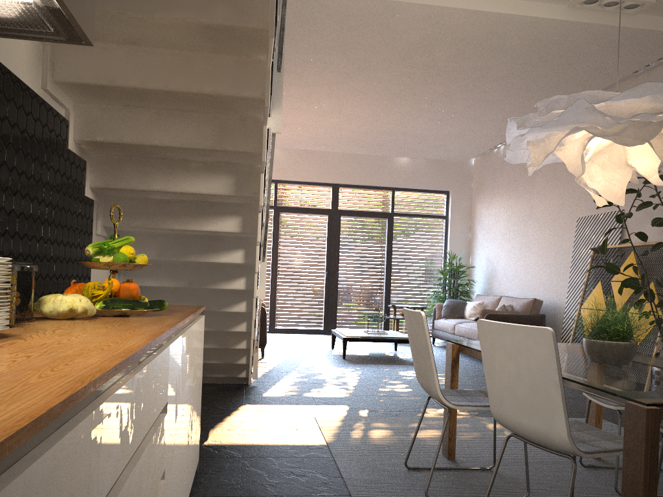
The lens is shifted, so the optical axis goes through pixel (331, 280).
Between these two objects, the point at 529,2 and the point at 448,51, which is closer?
the point at 529,2

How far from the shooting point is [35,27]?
1558 mm

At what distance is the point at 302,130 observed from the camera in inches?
360

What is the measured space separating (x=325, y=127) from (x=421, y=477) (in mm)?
6768

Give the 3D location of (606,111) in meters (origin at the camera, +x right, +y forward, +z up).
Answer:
(1.17, 2.44, 0.72)

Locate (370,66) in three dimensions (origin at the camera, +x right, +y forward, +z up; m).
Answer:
(0.43, 6.32, 2.35)

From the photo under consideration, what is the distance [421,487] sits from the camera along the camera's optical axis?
9.65 ft

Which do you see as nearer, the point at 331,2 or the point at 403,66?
the point at 331,2

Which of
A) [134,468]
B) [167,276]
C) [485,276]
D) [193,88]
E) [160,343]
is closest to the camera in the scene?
[134,468]

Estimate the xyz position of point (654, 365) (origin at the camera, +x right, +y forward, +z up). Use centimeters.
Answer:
(152, 270, -40)

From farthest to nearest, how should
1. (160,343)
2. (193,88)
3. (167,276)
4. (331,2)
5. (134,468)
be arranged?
(331,2), (167,276), (193,88), (160,343), (134,468)

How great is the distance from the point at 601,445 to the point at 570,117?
1344mm

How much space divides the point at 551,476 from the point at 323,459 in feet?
4.23

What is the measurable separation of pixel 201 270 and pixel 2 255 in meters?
1.92

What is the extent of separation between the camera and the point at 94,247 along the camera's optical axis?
211 centimetres

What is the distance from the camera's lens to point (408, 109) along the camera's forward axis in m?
7.79

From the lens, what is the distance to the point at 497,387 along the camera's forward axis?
2.34 metres

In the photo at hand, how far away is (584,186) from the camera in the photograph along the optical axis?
2869 mm

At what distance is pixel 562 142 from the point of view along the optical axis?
2.90 meters

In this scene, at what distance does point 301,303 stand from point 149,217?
786 cm

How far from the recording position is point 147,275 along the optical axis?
12.4ft

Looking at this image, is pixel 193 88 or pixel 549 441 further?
pixel 193 88

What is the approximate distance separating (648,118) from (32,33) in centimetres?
225
